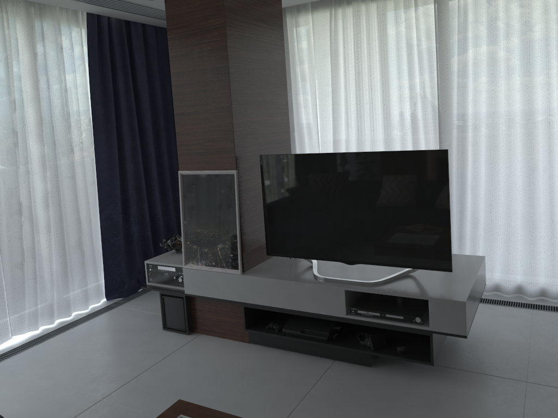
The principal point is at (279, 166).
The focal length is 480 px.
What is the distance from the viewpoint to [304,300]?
118 inches

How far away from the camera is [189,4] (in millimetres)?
3239

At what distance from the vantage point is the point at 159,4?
402cm

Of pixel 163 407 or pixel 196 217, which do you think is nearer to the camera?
pixel 163 407

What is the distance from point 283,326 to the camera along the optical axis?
312 cm

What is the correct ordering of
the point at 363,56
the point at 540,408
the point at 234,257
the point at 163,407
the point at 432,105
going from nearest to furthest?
the point at 540,408 → the point at 163,407 → the point at 234,257 → the point at 432,105 → the point at 363,56

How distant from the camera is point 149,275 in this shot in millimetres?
3722

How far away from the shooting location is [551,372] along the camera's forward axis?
2707mm

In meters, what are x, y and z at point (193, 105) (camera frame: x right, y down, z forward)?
(-0.59, -0.42, 3.32)

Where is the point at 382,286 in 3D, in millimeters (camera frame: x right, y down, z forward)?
(607, 706, 2831)

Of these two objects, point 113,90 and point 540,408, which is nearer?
point 540,408

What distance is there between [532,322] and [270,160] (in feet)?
7.04

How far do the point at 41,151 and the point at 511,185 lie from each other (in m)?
3.68

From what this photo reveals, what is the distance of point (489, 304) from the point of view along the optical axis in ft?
12.1

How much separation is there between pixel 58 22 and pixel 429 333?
3590 mm

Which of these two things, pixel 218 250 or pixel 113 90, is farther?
pixel 113 90

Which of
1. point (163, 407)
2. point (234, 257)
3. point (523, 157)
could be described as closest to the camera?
point (163, 407)

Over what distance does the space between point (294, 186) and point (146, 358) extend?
1507 millimetres

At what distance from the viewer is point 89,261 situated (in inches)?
166

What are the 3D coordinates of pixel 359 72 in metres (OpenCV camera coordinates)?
(0.71, -0.82, 4.24)

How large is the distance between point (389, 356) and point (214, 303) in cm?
129

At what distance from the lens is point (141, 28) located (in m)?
4.72

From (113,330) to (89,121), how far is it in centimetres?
176
